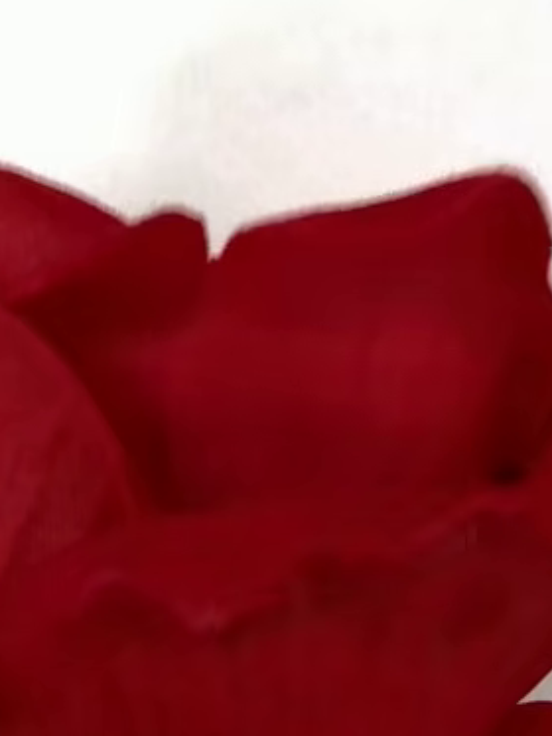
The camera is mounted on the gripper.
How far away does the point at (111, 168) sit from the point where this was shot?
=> Roughly 11 centimeters
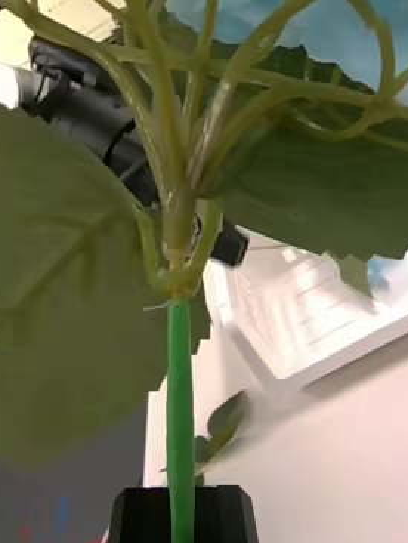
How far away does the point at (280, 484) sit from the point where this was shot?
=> Roughly 60 centimeters
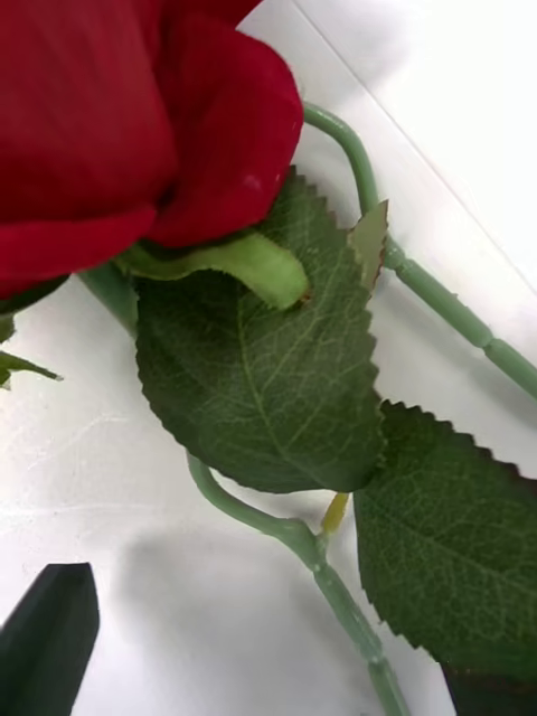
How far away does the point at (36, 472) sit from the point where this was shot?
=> Roughly 12 centimeters
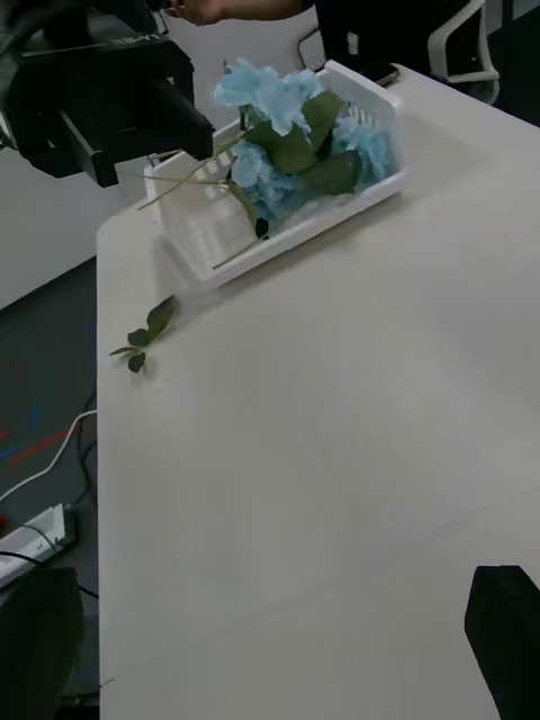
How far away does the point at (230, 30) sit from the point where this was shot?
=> Roughly 196 centimeters
